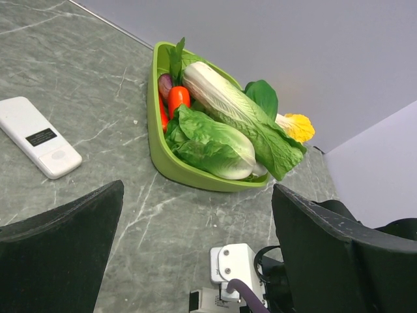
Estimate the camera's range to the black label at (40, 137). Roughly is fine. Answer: 36cm.
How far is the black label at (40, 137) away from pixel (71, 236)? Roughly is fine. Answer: 33cm.
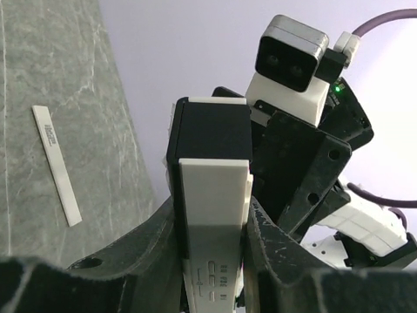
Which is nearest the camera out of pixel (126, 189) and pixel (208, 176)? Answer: Pixel (208, 176).
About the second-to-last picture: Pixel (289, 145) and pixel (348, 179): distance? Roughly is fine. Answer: 62cm.
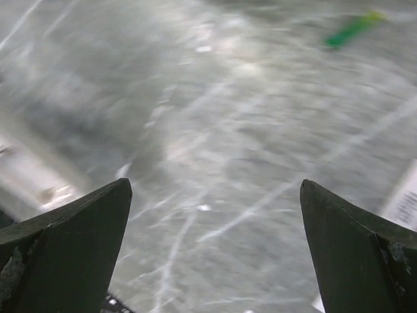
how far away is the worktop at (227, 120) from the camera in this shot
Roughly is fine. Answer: 26cm.
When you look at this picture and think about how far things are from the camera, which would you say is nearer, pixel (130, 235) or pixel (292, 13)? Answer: Pixel (292, 13).
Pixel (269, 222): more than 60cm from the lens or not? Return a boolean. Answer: False
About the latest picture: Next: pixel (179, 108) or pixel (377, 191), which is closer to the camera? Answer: Pixel (377, 191).
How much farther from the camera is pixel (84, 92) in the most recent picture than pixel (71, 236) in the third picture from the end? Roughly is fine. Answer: 20cm.
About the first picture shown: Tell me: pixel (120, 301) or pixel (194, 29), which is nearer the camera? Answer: Pixel (120, 301).
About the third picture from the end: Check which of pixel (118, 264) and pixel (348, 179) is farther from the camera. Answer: Pixel (348, 179).
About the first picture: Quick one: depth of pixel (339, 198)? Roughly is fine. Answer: 94cm.
